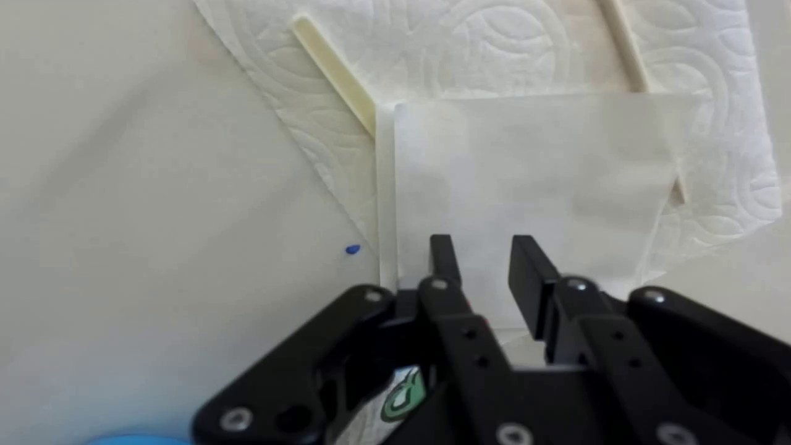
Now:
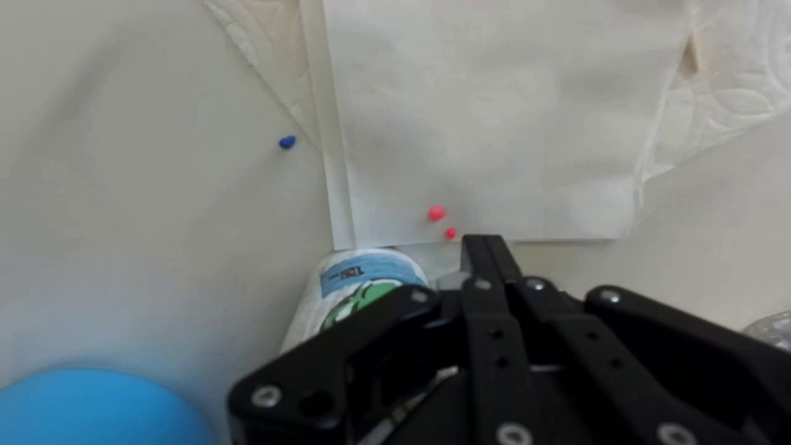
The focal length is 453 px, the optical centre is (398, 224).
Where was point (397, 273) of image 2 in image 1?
hidden
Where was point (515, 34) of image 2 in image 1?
[541, 173]
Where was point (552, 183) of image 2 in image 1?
hidden
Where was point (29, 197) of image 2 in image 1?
[126, 288]
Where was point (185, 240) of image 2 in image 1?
[252, 325]
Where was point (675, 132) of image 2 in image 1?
[666, 246]
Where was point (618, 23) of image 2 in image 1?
[621, 167]
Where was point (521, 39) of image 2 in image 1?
[546, 177]
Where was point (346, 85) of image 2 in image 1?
[405, 208]
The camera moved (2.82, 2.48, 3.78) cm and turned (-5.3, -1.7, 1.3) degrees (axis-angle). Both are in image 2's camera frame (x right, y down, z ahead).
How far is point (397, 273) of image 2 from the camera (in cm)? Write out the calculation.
In image 1: hidden, so can't triangulate
Estimated depth ~ 19.3 cm
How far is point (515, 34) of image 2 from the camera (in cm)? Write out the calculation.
In image 1: (541, 173)
Lens distortion: small
Without the rotation = (541, 173) rotated by (5.3, 1.7, -1.3) degrees = (557, 126)
Shift in y = 126 - 34 = 92 px
Pixels from centre = 126 - 224 = -98 px
Depth = (focal length * move down - pixels from centre * move ahead) / shift = (453 * 2.48 - (-98) * 3.78) / 92 = (1123.44 - (-370.44)) / 92 = 1493.88 / 92 = 16.2 cm
